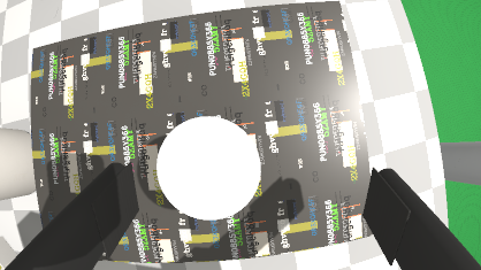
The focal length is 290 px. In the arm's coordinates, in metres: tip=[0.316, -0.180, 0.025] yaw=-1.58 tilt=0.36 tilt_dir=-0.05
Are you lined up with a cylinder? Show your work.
Cylinder: pixel (208, 168)
Spot straight below the gripper: (251, 192)
Offset right in the image ~ -0.017 m
Offset up in the image ~ 0.010 m
Image right, in the arm's axes = (cos(yaw), sin(yaw)) = (cos(-1.58), sin(-1.58)) = (-0.009, -1.000)
Image up, in the arm's axes = (-sin(yaw), cos(yaw)) = (1.000, -0.009)
Move = offset right * image right + offset up * image up = -0.017 * (-0.009, -1.000) + 0.010 * (1.000, -0.009) = (0.010, 0.017) m
Goal = tip + move = (0.316, -0.180) + (0.010, 0.017) = (0.326, -0.163) m
Distance to move = sqrt(0.010**2 + 0.017**2) = 0.01972 m
Lined up (within 0.02 m)? 0.01972 < 0.02, so yes
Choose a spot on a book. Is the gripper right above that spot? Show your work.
Book: pixel (233, 79)
Spot straight below the gripper: (251, 192)
Offset right in the image ~ -0.012 m
Offset up in the image ~ 0.056 m
Image right, in the arm's axes = (cos(yaw), sin(yaw)) = (cos(-1.58), sin(-1.58)) = (-0.009, -1.000)
Image up, in the arm's axes = (-sin(yaw), cos(yaw)) = (1.000, -0.009)
Move = offset right * image right + offset up * image up = -0.012 * (-0.009, -1.000) + 0.056 * (1.000, -0.009) = (0.056, 0.011) m
Goal = tip + move = (0.316, -0.180) + (0.056, 0.011) = (0.372, -0.169) m
Distance to move = sqrt(0.056**2 + 0.011**2) = 0.057 m
Lined up (within 0.02 m)? 0.057 >= 0.02, so no
